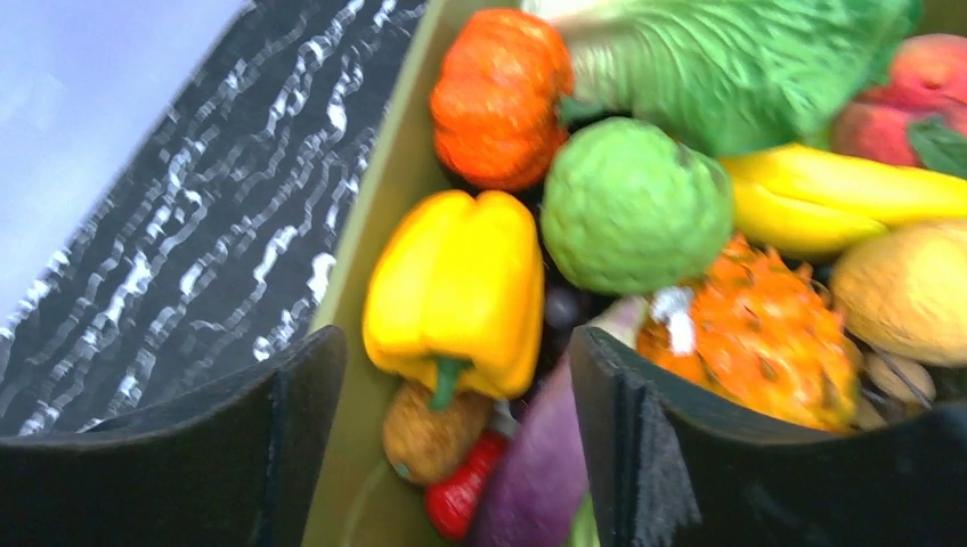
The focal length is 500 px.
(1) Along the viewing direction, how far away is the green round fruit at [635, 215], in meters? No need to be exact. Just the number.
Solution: 0.17
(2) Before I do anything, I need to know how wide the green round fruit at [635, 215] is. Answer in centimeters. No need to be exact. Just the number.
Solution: 7
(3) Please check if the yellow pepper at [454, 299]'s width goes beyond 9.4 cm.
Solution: No.
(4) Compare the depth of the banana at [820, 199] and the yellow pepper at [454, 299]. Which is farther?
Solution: banana
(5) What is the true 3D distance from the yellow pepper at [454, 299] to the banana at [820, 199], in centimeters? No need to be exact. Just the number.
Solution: 17
